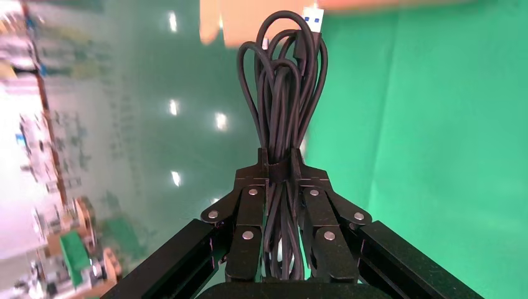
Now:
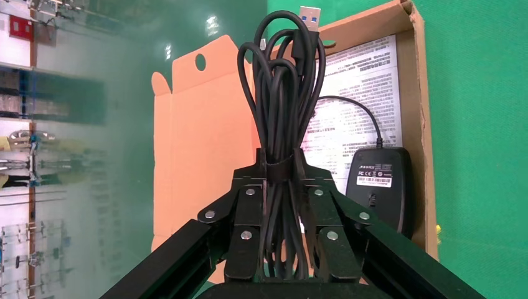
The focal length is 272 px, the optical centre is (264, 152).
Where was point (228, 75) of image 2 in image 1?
out of view
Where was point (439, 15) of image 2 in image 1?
out of view
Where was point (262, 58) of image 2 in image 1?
moved
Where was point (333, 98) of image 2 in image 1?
out of view
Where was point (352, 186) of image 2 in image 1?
out of view
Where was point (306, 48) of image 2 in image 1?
moved
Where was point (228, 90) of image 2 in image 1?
out of view
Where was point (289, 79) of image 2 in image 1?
moved
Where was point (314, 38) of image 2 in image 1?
moved
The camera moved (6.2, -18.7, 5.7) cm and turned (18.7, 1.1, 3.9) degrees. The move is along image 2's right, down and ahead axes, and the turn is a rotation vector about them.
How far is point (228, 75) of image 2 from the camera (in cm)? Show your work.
Same point in image 1: out of view, so can't triangulate
Depth by eye ≈ 37.4 cm
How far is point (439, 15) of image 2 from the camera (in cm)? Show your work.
Same point in image 1: out of view, so can't triangulate
Depth by eye ≈ 22.0 cm
